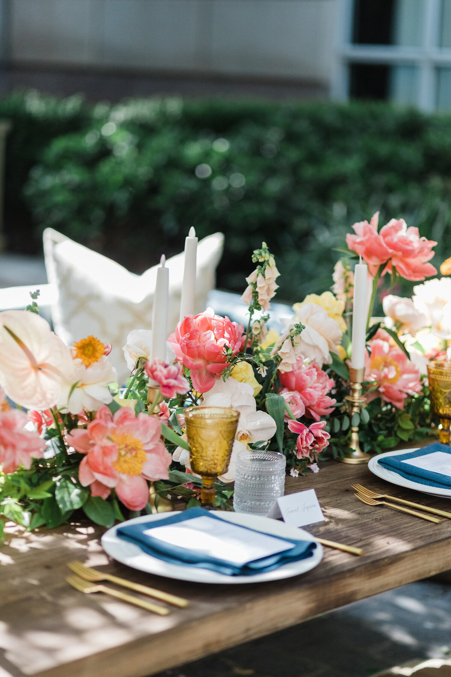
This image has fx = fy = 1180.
Range to the gold fork at column 124, row 584? In m, please. Roughly is fine.
Answer: Roughly 1.5 m from the viewpoint.
Can you tell how far the navy blue napkin at column 204, row 559 is from the camera? In m, please. Roughly is fine.
Answer: About 1.5 m.
Need depth of the white throw pillow from the camera. In m, please. Roughly is fine.
Answer: Somewhere near 2.9 m.
Depth reading at the white dinner plate at column 207, row 575? In m, please. Roughly is fine.
Answer: Close to 1.4 m.
In this picture, how far from the camera is the spot at column 191, row 494? In m, please. Roughly is fine.
Answer: Around 1.7 m.
Roughly how far is the gold fork at column 124, row 584 from the white dinner plate at column 207, row 575 in the actual scene? In m, please. Roughly is fine.
Answer: They're about 0.1 m apart.
